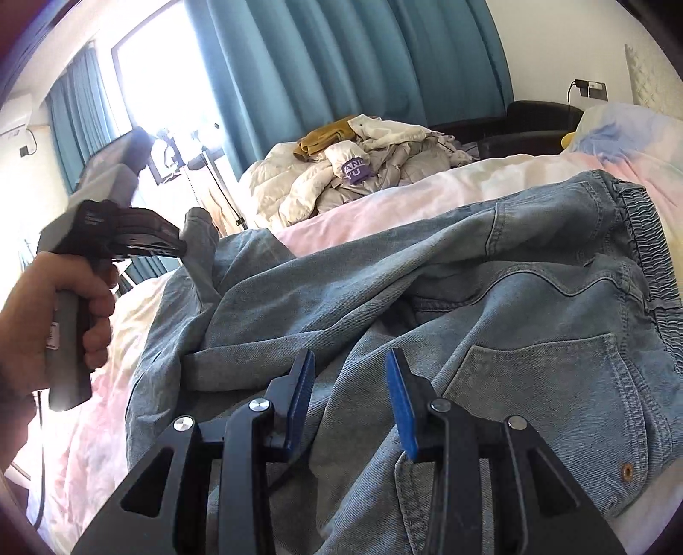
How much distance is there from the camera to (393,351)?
114 mm

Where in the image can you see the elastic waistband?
(644,239)

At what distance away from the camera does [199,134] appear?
0.864m

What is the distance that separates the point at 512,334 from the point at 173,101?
1874 millimetres

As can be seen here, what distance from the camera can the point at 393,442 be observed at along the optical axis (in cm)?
11.0

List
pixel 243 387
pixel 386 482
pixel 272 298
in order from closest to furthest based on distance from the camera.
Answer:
1. pixel 386 482
2. pixel 243 387
3. pixel 272 298

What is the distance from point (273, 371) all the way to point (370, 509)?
12.9 cm

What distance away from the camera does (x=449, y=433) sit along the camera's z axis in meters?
0.063

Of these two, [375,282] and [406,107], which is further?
[406,107]

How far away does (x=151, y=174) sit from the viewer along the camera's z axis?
128.8cm

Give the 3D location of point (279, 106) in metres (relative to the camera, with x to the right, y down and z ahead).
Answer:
(-0.346, -0.922, 1.072)

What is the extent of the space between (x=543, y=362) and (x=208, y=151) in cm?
128.3

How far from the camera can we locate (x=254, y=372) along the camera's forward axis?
193 mm

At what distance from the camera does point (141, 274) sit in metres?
1.438

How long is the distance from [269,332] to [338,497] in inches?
5.80

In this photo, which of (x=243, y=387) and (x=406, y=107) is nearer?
(x=243, y=387)

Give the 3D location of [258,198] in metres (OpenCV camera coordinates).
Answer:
(-0.339, -0.335, 0.912)

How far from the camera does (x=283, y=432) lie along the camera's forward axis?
71mm
